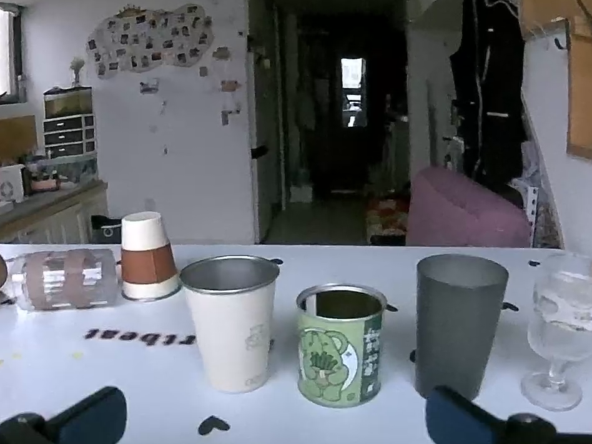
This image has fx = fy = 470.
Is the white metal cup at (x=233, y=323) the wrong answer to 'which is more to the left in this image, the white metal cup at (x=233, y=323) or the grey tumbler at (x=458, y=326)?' no
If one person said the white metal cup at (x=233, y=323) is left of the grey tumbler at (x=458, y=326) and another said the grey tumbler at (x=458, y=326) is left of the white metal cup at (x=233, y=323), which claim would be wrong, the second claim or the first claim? the second claim
